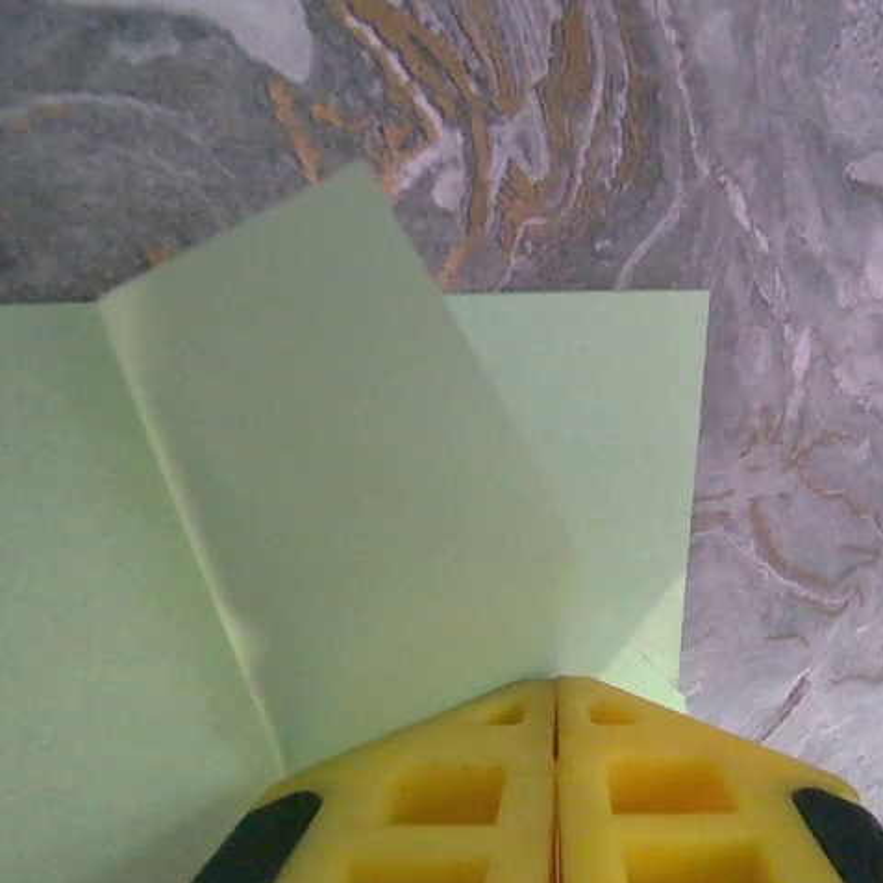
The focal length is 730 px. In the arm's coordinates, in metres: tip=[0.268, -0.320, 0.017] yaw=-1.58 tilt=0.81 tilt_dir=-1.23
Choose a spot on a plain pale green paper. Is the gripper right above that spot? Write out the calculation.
Plain pale green paper: at (106, 748)
Going straight down, the gripper lands at: (539, 712)
Offset right in the image: about -0.049 m
Offset up in the image: about 0.018 m (measured in the arm's xy plane; from this camera angle, the point appears below the landing spot)
Image right, in the arm's axes = (cos(yaw), sin(yaw)) = (cos(-1.58), sin(-1.58)) = (-0.009, -1.000)
Image up, in the arm's axes = (-sin(yaw), cos(yaw)) = (1.000, -0.009)
Move = offset right * image right + offset up * image up = -0.049 * (-0.009, -1.000) + 0.018 * (1.000, -0.009) = (0.018, 0.049) m
Goal = tip + move = (0.268, -0.320) + (0.018, 0.049) = (0.286, -0.271) m
Length of the move = sqrt(0.018^2 + 0.049^2) = 0.052 m
Lined up (within 0.02 m)? 0.052 >= 0.02, so no
